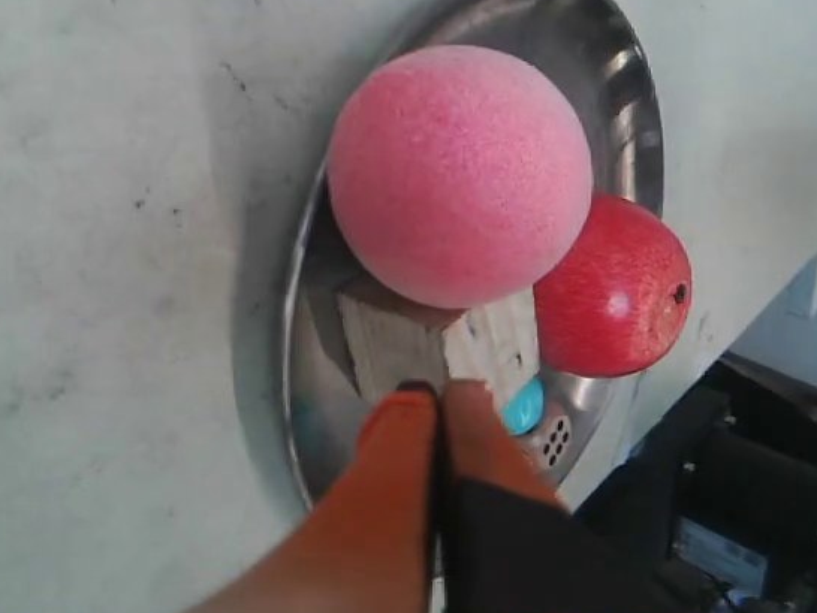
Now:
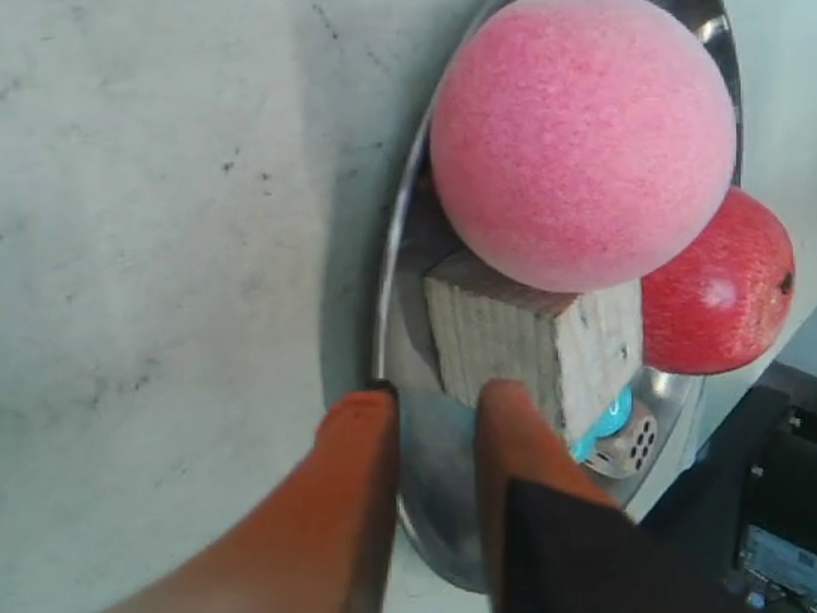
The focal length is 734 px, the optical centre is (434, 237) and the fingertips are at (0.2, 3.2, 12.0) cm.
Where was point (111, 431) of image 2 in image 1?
[29, 434]
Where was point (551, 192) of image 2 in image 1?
[419, 225]
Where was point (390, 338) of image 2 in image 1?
[297, 349]
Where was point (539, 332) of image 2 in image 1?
[430, 343]
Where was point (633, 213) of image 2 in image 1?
[492, 242]
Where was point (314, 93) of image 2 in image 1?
[223, 137]
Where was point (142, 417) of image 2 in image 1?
[59, 422]
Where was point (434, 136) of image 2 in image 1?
[330, 173]
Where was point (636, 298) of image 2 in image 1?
[529, 311]
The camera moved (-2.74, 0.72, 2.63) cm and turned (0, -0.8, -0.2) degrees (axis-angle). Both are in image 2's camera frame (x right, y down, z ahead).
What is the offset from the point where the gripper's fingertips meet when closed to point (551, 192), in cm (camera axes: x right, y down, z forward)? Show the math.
Match in image 1: (419, 225)
Lens distortion: small
Corrected for the turn = (419, 225) rotated by (0, 0.8, 0.2) degrees = (429, 225)
Parallax in x = 429 - 551 = -122 px
Pixels from centre = 429 - 434 = -5 px
Depth = (focal length * move right - pixels from centre * move ahead) / parallax = (734 * (-2.74) - (-5) * 2.63) / (-122) = (-2011.16 - (-13.15)) / (-122) = -1998.01 / (-122) = 16.4 cm
Right of the camera = (x - centre x) * depth / focal length = (551 - 434) * 16.4 / 734 = 2.6 cm
Down from the camera = (y - centre y) * depth / focal length = (192 - 237) * 16.4 / 734 = -1.0 cm
From the fingertips = (right, down, depth) - fingertips = (2.6, -1.0, 16.4) - (0.2, 3.2, 12.0) = (2.4, -4.2, 4.4) cm
Between the fingers? no
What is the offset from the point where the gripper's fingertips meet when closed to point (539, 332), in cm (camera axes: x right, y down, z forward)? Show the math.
Match in image 1: (430, 343)
Lens distortion: small
Corrected for the turn = (430, 343) rotated by (0, 0.8, 0.2) degrees = (440, 343)
Parallax in x = 440 - 539 = -99 px
Pixels from centre = 440 - 434 = 6 px
Depth = (focal length * move right - pixels from centre * move ahead) / parallax = (734 * (-2.74) - 6 * 2.63) / (-99) = (-2011.16 - 15.78) / (-99) = -2026.94 / (-99) = 20.5 cm
Right of the camera = (x - centre x) * depth / focal length = (539 - 434) * 20.5 / 734 = 2.9 cm
Down from the camera = (y - centre y) * depth / focal length = (332 - 237) * 20.5 / 734 = 2.7 cm
From the fingertips = (right, down, depth) - fingertips = (2.9, 2.7, 20.5) - (0.2, 3.2, 12.0) = (2.7, -0.5, 8.5) cm
Between the fingers? no
